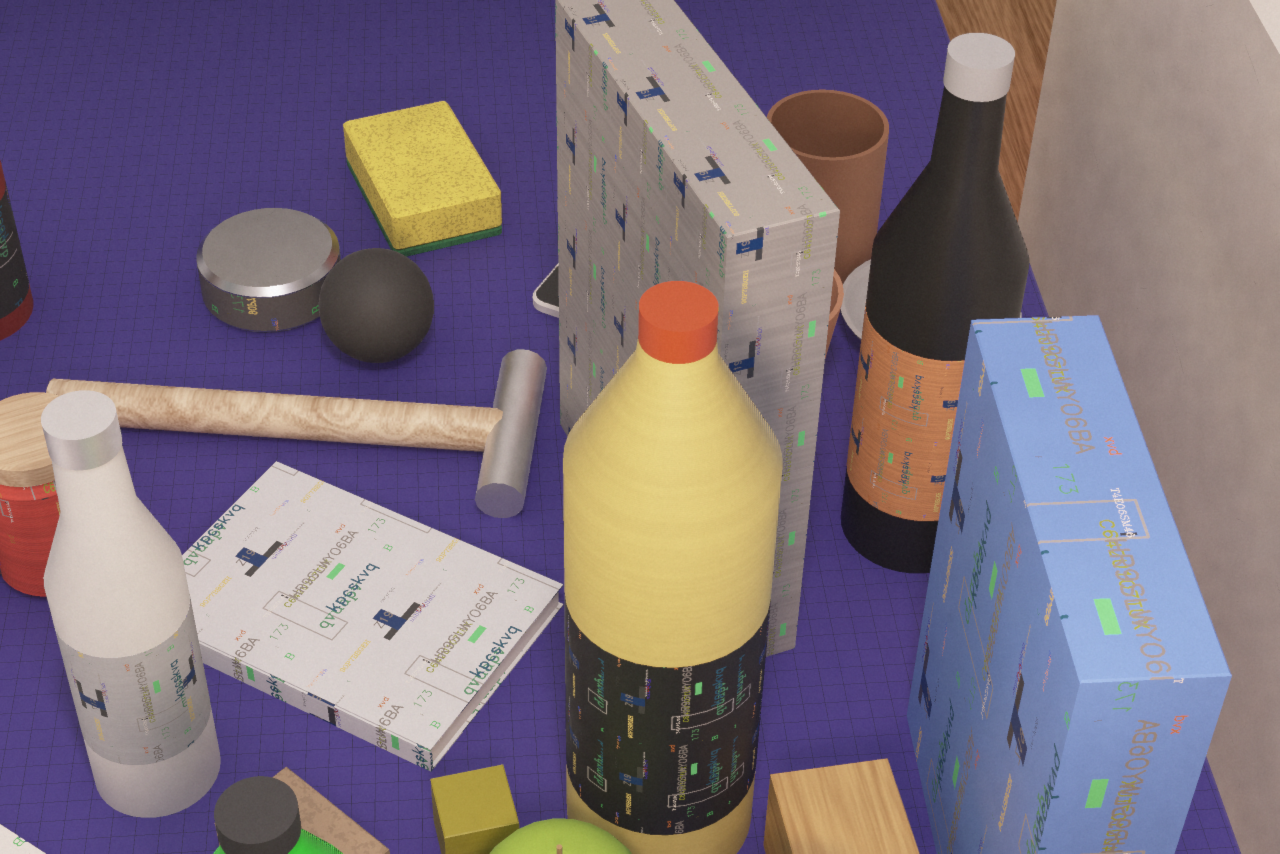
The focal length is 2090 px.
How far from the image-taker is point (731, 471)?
80.5 cm

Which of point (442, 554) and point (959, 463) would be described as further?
point (442, 554)

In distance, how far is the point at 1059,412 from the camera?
2.695 ft

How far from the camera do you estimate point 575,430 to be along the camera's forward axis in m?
0.83

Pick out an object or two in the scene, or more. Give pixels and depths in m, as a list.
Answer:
- sponge (422, 179): 1.303 m

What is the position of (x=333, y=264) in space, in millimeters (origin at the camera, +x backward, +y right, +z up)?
(-1244, -183, 97)

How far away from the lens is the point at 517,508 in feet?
3.70

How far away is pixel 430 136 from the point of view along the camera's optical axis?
1.34m

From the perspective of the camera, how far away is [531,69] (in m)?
1.46

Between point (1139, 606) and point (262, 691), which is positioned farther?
point (262, 691)

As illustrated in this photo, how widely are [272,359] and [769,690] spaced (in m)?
0.38

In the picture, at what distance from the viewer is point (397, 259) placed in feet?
3.93

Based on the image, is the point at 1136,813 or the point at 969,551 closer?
the point at 1136,813

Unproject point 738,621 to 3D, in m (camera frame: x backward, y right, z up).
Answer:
(-0.853, 0.040, -0.080)

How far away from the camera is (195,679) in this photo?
95.1 cm

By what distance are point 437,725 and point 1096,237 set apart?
767 mm

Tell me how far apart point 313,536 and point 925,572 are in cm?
32.5

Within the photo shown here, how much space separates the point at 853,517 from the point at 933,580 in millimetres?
154
